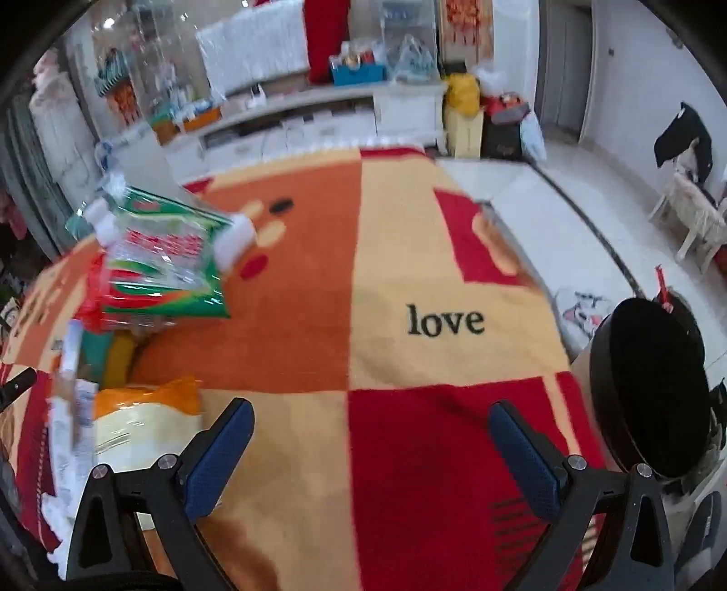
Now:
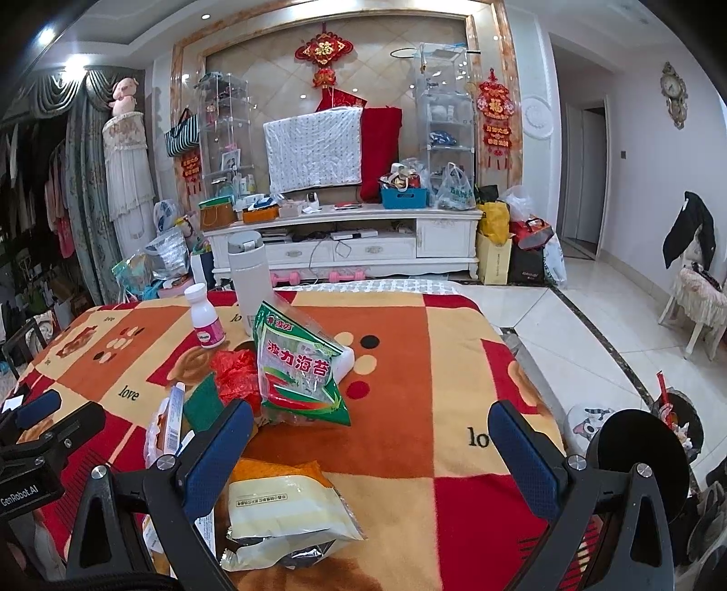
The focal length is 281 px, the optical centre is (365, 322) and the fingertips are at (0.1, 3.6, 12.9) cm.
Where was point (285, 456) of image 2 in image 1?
[163, 374]
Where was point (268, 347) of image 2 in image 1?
[128, 237]
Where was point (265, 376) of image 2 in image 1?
[110, 274]
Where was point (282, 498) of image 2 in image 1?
[125, 440]
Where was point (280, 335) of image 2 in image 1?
[145, 219]
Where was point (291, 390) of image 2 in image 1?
[141, 284]
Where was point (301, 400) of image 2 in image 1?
[151, 293]
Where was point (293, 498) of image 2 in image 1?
[134, 439]
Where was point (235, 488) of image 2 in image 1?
[91, 431]
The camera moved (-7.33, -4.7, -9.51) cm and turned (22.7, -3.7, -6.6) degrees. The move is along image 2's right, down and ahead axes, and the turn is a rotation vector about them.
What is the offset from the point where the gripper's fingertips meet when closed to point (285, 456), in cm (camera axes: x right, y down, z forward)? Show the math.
Match in image 1: (163, 374)
Lens distortion: too large to triangulate
Estimated depth: about 25.8 cm
Right of the camera: about -8.3 cm
Down from the camera: about 13.8 cm
Offset = (right, down, depth) - fingertips = (-8.3, 13.8, 25.8) - (0.1, 3.6, 12.9) = (-8.4, 10.2, 12.9) cm
Between the fingers? no
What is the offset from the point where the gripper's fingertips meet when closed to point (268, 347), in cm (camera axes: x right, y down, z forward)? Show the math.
Match in image 1: (128, 237)
Lens distortion: too large to triangulate
Estimated depth: about 27.9 cm
Right of the camera: about -10.1 cm
Down from the camera: about 2.5 cm
Offset = (right, down, depth) - fingertips = (-10.1, 2.5, 27.9) - (0.1, 3.6, 12.9) = (-10.2, -1.1, 15.0) cm
Between the fingers? no
